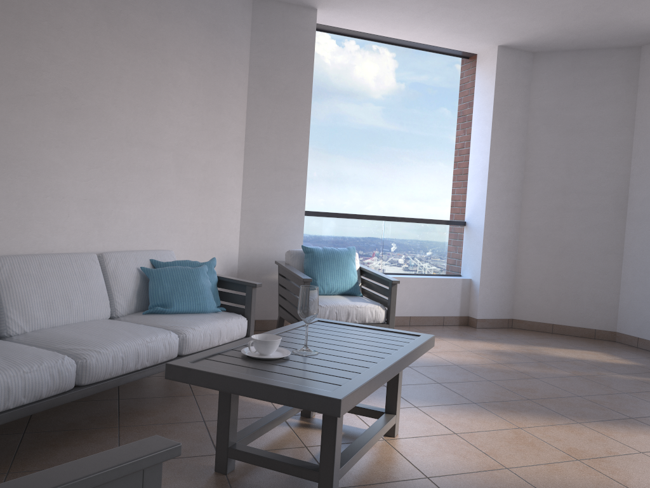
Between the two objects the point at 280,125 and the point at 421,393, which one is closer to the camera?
the point at 421,393

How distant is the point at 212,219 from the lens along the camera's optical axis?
4547mm

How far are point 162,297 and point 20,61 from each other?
1.47m

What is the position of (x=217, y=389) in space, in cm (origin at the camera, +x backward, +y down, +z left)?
(-199, 51, 38)

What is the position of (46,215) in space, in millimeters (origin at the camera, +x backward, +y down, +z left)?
(-3140, -161, 1556)

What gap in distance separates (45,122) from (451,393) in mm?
2857

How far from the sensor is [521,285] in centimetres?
596

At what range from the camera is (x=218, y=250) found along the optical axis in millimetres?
4659

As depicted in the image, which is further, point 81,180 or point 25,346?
point 81,180

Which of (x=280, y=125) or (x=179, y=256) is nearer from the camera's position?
(x=179, y=256)

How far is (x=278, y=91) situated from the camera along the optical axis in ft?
16.3

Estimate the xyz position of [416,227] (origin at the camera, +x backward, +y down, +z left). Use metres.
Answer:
(-5.92, -0.18, -0.97)

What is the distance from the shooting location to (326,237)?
5.58 metres

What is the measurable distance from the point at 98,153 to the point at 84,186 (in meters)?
0.23

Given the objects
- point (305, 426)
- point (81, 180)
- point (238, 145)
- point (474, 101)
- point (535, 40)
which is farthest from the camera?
point (474, 101)

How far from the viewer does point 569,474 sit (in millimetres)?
2456

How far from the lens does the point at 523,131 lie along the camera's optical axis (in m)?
5.90

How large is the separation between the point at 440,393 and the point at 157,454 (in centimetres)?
275

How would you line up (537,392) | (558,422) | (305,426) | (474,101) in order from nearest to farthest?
1. (305,426)
2. (558,422)
3. (537,392)
4. (474,101)

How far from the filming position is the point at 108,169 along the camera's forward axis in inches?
139

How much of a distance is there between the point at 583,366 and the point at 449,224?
2.08 metres

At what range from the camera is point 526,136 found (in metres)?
5.91

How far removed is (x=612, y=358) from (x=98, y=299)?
4.17m
